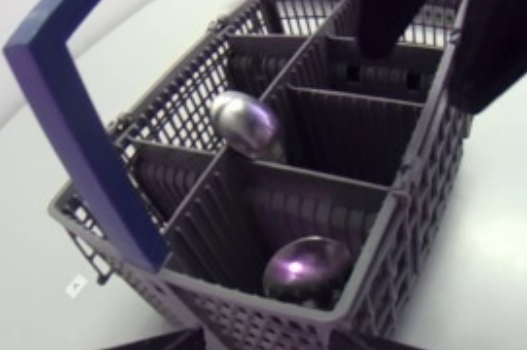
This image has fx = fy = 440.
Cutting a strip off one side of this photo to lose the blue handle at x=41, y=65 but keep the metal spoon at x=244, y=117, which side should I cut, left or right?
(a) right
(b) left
b
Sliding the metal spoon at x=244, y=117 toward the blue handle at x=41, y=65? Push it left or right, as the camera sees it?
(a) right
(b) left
b
